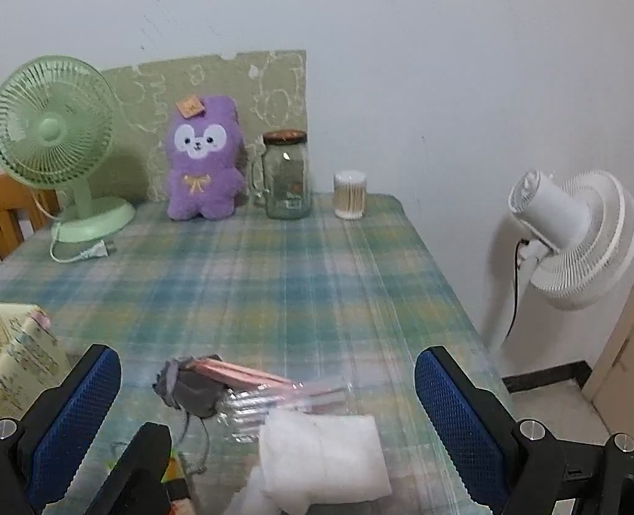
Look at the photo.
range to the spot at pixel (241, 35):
57.6 centimeters
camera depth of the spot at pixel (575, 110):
67.3 centimeters
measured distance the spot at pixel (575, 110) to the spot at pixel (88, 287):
101.1 centimeters
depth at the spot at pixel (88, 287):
44.0 centimeters
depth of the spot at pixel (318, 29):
58.1 centimeters
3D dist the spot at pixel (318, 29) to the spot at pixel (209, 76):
21.5 centimeters
